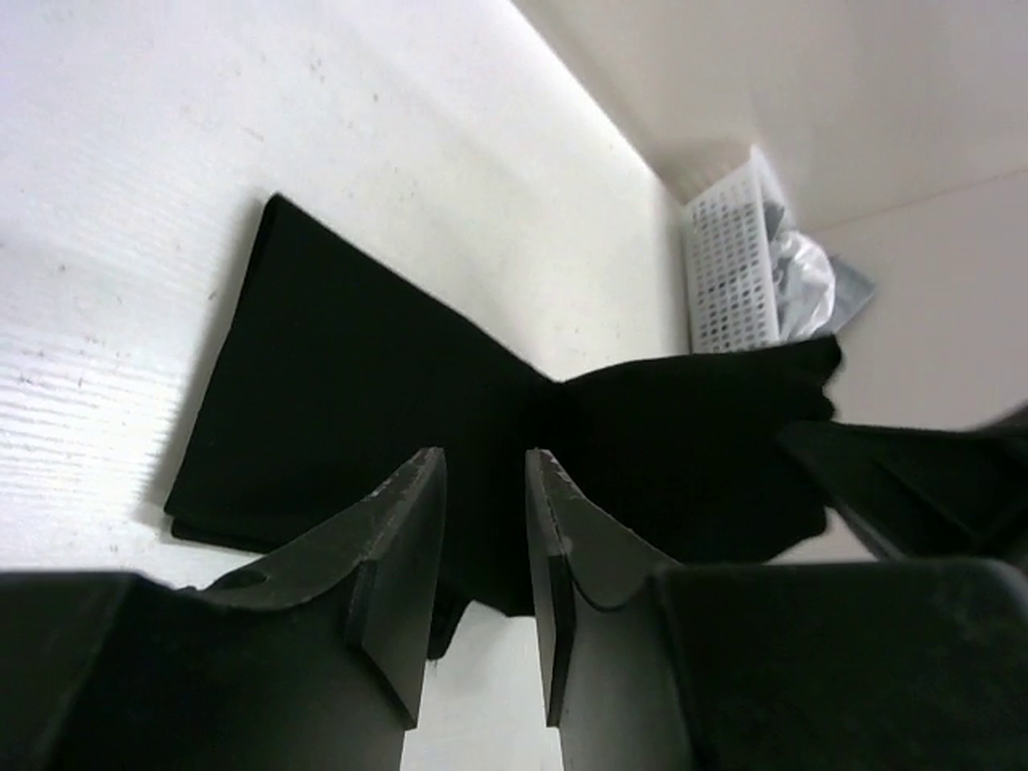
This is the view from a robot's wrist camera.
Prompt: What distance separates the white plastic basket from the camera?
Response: 26.8 inches

